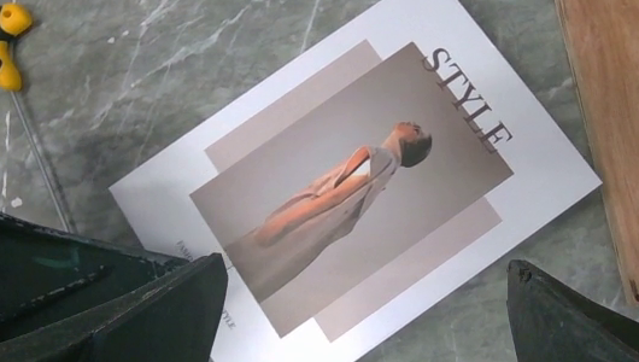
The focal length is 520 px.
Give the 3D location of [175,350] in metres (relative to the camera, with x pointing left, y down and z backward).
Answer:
(0.032, 0.038, -0.121)

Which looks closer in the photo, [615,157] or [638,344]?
[638,344]

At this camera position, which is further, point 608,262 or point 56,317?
point 608,262

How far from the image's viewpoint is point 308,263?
10.98 inches

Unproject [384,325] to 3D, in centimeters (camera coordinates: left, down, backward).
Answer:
(-3.4, 7.5, -26.7)

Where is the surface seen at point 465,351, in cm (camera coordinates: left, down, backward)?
(-8.6, 10.1, -29.6)

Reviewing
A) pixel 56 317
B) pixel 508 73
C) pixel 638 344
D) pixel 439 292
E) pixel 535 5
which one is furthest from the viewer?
pixel 535 5

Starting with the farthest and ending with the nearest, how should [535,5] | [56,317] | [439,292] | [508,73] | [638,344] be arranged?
[535,5], [508,73], [439,292], [56,317], [638,344]

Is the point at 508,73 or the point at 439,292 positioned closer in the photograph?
the point at 439,292

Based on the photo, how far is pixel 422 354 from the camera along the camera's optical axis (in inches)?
11.83

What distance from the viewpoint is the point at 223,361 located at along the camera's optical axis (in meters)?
0.276

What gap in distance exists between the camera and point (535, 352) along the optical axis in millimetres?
115

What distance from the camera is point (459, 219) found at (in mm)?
271

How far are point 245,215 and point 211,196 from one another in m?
0.022

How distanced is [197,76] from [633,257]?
292mm

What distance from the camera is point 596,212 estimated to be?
0.978 feet

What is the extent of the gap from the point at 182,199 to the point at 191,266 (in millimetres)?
166

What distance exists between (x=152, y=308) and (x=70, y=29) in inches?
12.71

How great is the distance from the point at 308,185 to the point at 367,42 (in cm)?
8.8

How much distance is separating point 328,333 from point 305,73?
144mm

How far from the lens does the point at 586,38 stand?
30.7 centimetres

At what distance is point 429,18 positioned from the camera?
298 mm

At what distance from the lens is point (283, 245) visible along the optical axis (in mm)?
283
